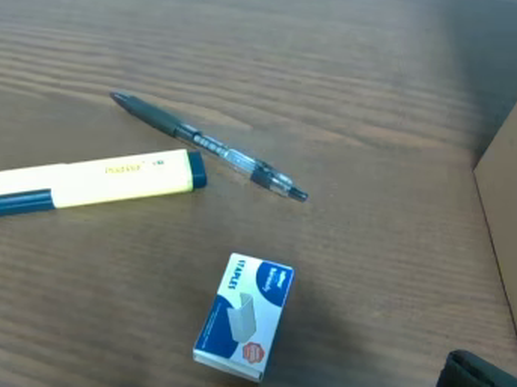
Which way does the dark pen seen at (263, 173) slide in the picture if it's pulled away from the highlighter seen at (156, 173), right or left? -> right
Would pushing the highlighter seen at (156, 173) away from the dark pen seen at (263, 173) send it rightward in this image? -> no
